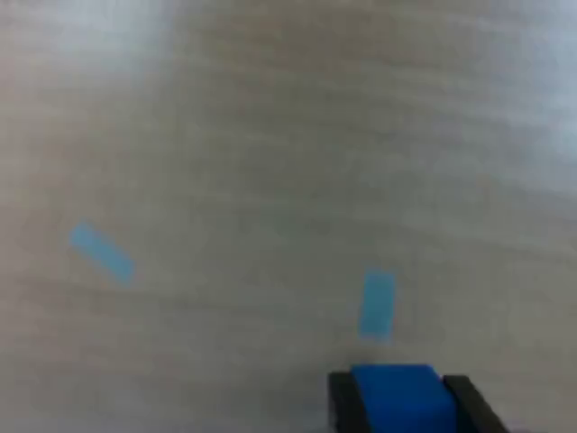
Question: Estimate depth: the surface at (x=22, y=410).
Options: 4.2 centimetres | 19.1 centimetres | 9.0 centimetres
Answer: 19.1 centimetres

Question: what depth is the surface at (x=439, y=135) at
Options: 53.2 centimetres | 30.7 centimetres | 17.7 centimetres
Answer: 17.7 centimetres

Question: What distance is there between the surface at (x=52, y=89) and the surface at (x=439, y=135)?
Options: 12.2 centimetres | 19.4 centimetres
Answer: 12.2 centimetres

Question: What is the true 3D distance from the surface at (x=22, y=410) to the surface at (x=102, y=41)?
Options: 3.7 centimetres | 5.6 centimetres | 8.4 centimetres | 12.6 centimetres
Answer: 12.6 centimetres

